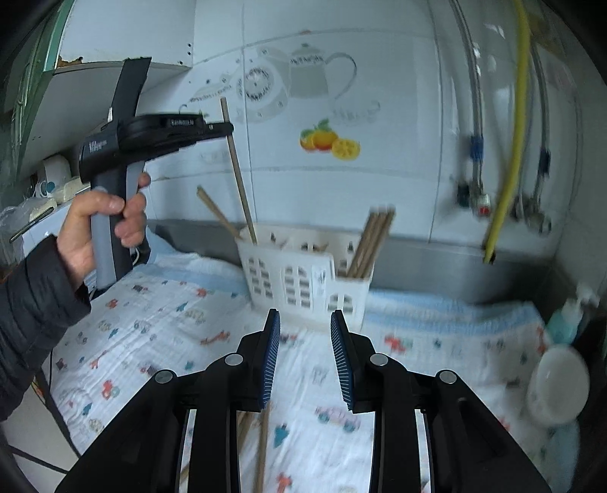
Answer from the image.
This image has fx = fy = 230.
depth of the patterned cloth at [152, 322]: 36.6 centimeters
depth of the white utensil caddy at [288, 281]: 32.3 centimeters
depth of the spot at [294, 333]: 35.1 centimeters
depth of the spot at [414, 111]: 27.5 centimeters
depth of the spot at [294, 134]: 35.2 centimeters
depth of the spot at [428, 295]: 38.8 centimeters
